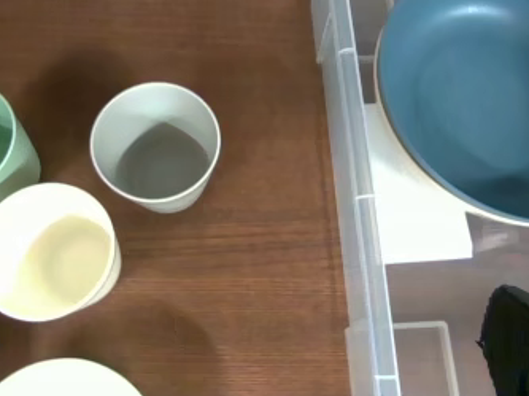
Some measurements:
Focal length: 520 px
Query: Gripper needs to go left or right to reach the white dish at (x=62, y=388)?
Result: left
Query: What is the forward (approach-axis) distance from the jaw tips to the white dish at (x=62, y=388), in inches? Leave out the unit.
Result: 5.7
